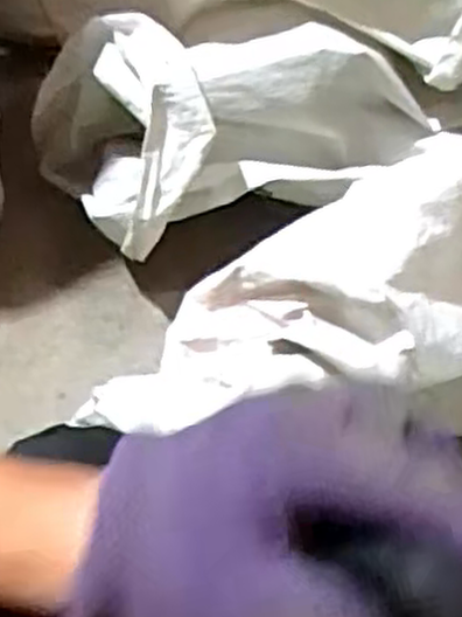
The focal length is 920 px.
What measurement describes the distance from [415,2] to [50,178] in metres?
0.49

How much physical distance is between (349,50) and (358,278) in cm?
46.6

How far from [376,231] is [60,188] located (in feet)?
2.26

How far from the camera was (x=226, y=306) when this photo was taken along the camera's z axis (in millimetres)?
578

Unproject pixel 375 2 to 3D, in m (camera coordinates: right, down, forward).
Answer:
(0.157, -0.332, 0.979)

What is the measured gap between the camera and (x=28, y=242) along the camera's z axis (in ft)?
3.62

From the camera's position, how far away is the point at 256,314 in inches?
22.79

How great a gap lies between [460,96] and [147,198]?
1.203 ft

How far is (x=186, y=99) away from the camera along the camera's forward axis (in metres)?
0.83

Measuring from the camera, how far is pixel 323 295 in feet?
1.85

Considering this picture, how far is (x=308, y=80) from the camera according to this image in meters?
0.92

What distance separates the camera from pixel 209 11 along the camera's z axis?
1.03 metres

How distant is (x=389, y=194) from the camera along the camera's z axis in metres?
0.56

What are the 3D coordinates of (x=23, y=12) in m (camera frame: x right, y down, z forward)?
(-0.280, -0.401, 1.229)

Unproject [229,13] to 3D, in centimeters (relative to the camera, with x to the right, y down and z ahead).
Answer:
(-0.2, -33.5, 102.5)

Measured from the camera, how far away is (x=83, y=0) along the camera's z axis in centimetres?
108.4

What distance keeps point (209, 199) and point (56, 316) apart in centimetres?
23.9
